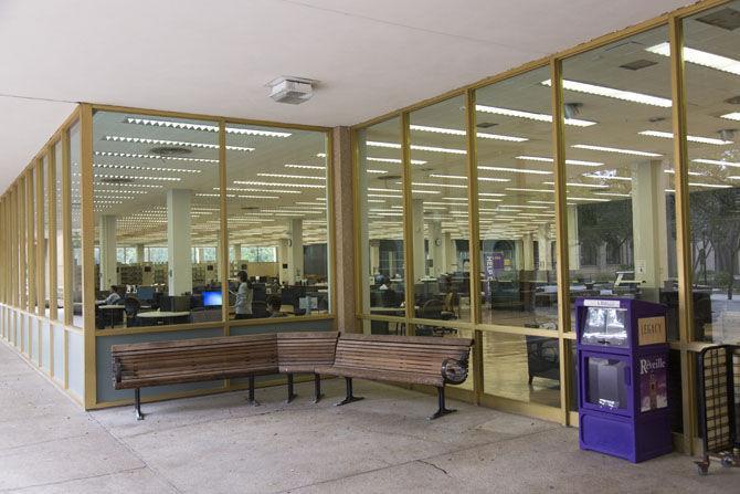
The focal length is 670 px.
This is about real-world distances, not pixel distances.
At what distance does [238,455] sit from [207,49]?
10.4 ft

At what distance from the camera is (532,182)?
6.34 meters

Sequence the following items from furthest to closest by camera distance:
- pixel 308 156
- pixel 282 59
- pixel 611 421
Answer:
pixel 308 156
pixel 282 59
pixel 611 421

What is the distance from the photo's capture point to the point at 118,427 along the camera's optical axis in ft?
20.1

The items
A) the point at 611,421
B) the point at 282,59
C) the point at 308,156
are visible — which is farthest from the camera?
the point at 308,156

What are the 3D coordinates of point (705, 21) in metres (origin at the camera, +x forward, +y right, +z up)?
(4.80, 2.39, 1.61)

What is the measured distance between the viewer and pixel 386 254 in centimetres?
816

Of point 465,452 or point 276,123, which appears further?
point 276,123

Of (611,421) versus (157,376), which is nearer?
(611,421)

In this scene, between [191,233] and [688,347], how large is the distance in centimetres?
586

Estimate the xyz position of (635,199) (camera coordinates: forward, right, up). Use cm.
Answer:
(552, 218, 39)

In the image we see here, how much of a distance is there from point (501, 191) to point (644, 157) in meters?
1.54

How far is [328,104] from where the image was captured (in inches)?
287

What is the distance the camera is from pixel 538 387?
20.0 feet

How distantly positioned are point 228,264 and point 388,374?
2652 mm

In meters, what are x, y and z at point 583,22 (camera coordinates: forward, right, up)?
(5.02, 1.59, 1.67)

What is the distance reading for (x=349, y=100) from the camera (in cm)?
713

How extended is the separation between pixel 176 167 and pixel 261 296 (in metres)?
2.22

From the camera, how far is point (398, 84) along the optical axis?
6.58 m

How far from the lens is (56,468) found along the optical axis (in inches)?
192

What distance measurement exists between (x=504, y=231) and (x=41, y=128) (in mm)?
5544

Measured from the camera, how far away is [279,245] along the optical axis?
1040cm

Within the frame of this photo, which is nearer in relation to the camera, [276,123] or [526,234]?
[526,234]
